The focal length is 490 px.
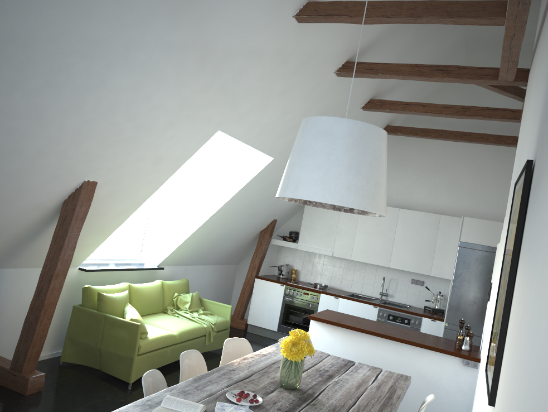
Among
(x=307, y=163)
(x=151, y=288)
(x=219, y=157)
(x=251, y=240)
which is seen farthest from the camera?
(x=251, y=240)

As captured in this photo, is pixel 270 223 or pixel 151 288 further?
pixel 270 223

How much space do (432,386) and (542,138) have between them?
3199 mm

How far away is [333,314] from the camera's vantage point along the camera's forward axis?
216 inches

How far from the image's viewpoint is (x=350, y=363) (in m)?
4.03

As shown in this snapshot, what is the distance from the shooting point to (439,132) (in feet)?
24.3

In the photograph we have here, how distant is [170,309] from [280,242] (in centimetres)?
247

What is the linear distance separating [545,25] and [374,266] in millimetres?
5147

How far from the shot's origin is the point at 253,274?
8096mm

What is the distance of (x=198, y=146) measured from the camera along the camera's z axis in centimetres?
483

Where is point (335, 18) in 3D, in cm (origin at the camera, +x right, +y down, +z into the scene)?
(49, -150, 396)

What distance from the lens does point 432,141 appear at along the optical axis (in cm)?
785

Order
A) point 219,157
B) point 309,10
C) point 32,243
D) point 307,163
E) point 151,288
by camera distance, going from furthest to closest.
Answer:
point 219,157
point 151,288
point 32,243
point 309,10
point 307,163

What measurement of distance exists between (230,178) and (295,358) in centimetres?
362

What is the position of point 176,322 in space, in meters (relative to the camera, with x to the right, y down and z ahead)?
(-1.13, 1.36, 5.78)

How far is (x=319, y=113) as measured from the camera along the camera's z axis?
232 inches

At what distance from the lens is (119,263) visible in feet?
20.4

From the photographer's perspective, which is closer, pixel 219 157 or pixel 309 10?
pixel 309 10

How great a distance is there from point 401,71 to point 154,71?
2.61 metres

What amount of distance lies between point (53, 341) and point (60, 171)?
7.22 feet

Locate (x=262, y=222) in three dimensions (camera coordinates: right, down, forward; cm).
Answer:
(-19, 26, 783)

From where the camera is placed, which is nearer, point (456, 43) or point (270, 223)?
point (456, 43)

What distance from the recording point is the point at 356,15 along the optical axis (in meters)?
3.88
